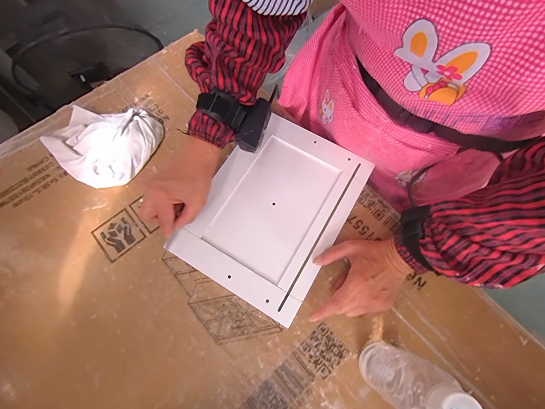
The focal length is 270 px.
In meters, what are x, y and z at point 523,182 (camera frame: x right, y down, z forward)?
(0.225, -0.019, 0.241)

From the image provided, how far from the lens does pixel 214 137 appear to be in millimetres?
347

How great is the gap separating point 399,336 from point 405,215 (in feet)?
0.552

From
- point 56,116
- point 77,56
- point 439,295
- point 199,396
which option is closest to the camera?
point 199,396

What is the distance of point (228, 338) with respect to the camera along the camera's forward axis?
373 mm

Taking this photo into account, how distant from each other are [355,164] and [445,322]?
26.4 centimetres

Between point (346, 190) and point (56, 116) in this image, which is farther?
point (56, 116)

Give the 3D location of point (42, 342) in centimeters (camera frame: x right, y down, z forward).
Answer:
(-31.5, 18.9, 36.8)

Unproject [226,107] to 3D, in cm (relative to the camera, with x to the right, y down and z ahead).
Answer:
(-5.9, -12.4, 34.5)

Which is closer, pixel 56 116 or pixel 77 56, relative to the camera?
pixel 56 116

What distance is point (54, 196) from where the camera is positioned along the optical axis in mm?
440

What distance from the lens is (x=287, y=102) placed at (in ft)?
1.617

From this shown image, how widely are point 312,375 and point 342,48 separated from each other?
1.450 ft

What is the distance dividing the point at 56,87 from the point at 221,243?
1.133 meters

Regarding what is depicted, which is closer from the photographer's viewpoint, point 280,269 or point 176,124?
point 280,269

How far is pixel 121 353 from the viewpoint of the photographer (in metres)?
0.364

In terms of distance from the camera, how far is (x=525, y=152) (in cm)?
23.8

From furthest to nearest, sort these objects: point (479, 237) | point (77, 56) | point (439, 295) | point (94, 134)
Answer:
point (77, 56) > point (94, 134) > point (439, 295) > point (479, 237)

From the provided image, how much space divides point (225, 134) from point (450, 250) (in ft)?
0.984

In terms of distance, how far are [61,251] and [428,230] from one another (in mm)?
517

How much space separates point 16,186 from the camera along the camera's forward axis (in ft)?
1.443

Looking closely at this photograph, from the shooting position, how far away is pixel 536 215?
8.62 inches

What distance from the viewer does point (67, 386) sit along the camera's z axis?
0.349 meters
